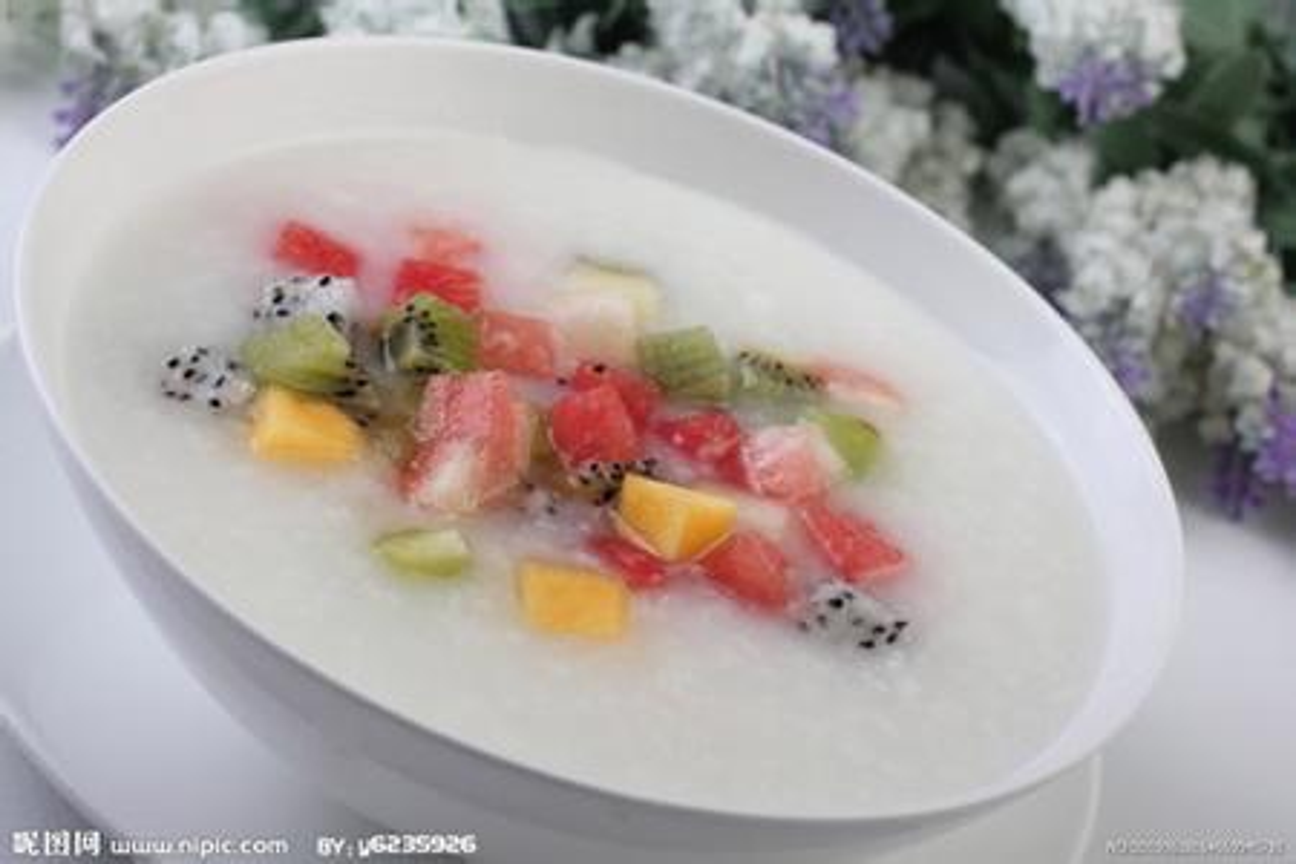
What's the distance from my viewpoint to the red watermelon piece located at (468,442)? Roughly is fine.
Answer: 19 inches
What's the distance from my viewpoint to the diced mango located at (672,516)? Roughly is fine.
Answer: 19 inches
What's the distance from my viewpoint to the white dragon fruit with black seeds located at (851,617)? Roughly is fine.
Answer: 19 inches
What's the distance from my viewpoint to the kiwi slice located at (300,355)? Roughly is fine.
Answer: 19 inches
What's the distance from my viewpoint to the point at (957,583)? Roughly is fine.
Answer: 19 inches
What's the distance from my viewpoint to the point at (741,15)? Roughly is fine.
Answer: 24 inches
How far away does the point at (21,73) sit from the point where this was shot? Roughly is fine.
Answer: 26 inches
